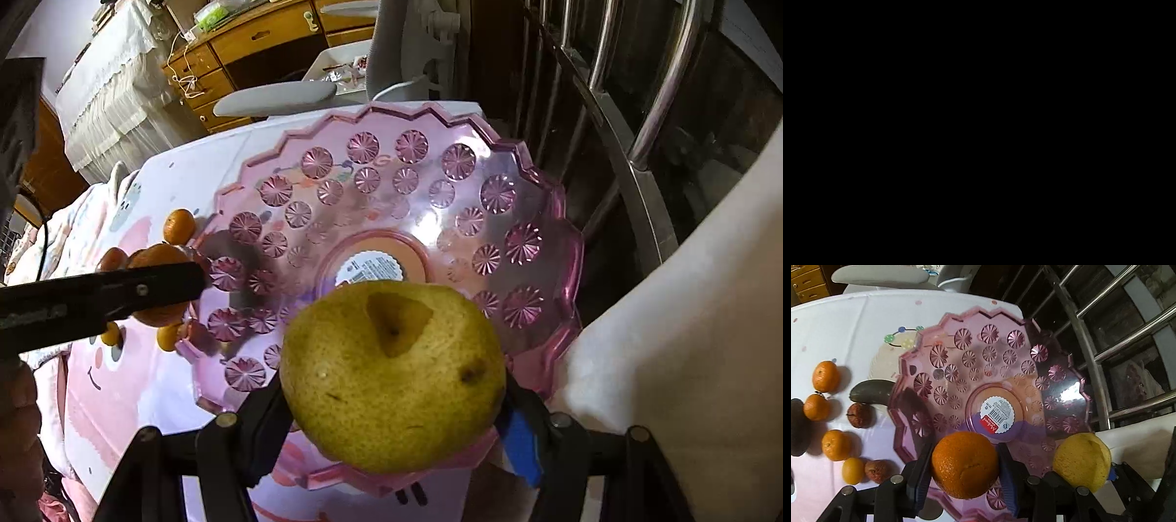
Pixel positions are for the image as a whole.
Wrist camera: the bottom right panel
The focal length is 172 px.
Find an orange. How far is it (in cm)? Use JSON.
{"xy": [965, 464], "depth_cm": 9.0}
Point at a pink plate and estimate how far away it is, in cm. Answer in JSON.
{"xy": [991, 371], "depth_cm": 25.4}
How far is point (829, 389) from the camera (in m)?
0.182
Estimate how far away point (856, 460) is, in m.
0.170
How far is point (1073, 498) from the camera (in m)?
0.060
